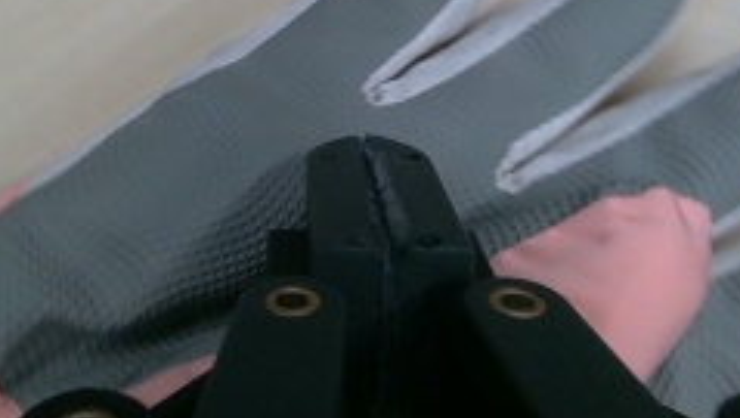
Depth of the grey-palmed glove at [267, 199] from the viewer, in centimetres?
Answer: approx. 12.2 cm
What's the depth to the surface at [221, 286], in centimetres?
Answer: approx. 11.5 cm
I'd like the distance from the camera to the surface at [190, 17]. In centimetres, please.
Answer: approx. 15.5 cm
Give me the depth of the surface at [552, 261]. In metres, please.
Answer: approx. 0.115 m
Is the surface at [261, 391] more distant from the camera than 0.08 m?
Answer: no
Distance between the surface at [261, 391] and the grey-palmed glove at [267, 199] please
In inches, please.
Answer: approx. 2.5 in
